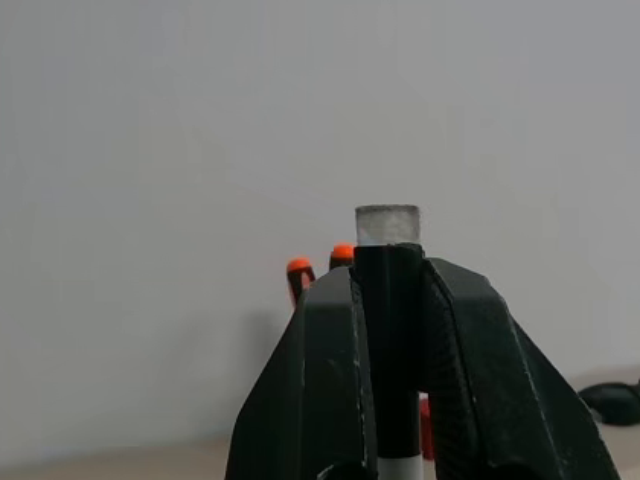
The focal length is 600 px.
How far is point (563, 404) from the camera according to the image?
64 millimetres

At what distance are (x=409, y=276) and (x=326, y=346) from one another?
0.091 feet

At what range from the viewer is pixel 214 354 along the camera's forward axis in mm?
511

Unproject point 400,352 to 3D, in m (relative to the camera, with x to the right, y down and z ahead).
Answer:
(0.012, 0.017, 0.093)

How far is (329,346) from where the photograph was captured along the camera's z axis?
70 millimetres

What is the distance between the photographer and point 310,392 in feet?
0.21

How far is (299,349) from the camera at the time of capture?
71mm

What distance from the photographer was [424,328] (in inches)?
3.55

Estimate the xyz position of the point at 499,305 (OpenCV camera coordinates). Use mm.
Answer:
(23, 8, 76)

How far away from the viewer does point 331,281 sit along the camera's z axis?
90mm

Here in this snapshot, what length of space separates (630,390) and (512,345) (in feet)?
2.04

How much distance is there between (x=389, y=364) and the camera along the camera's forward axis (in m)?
0.09

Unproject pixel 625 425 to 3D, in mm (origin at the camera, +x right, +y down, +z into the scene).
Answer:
(291, 178, 565)

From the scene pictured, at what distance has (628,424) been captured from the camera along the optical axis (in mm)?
566
